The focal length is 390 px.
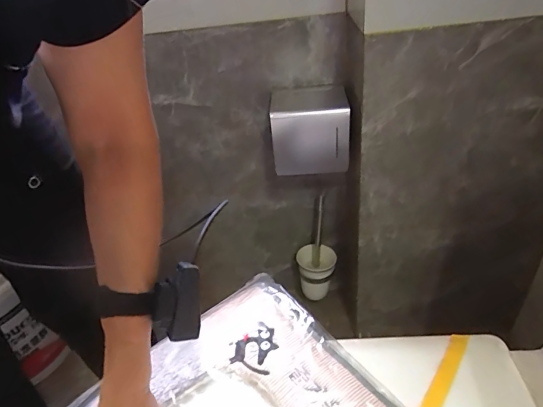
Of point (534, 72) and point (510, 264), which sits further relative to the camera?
point (510, 264)

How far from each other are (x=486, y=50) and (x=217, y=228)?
0.74 meters

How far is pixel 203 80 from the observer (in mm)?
812

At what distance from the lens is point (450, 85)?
2.064ft

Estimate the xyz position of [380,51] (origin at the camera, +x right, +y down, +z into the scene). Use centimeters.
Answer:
(16.5, -23.0, 58.5)

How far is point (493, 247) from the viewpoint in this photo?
0.88 metres

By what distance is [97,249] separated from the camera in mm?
355

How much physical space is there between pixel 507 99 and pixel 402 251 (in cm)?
34.8

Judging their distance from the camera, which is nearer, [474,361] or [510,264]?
[474,361]

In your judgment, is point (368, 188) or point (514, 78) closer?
point (514, 78)

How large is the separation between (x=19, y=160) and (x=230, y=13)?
475 millimetres

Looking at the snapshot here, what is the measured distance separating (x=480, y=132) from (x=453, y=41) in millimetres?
165

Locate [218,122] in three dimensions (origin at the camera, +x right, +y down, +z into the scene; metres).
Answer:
(-0.117, -0.179, 0.854)

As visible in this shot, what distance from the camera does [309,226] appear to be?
101.7 cm

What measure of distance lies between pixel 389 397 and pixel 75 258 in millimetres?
427

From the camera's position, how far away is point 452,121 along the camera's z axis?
0.66 metres

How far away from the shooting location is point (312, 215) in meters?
1.00

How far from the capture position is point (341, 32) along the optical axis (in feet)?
2.42

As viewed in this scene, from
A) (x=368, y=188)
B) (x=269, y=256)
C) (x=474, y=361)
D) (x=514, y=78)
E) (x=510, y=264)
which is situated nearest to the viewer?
(x=474, y=361)

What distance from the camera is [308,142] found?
769mm

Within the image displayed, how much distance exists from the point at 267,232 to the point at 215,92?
409 millimetres

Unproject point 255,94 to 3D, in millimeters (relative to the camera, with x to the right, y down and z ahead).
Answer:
(-34, -233, 823)

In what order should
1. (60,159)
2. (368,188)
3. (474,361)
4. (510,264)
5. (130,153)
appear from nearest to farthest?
1. (130,153)
2. (474,361)
3. (60,159)
4. (368,188)
5. (510,264)
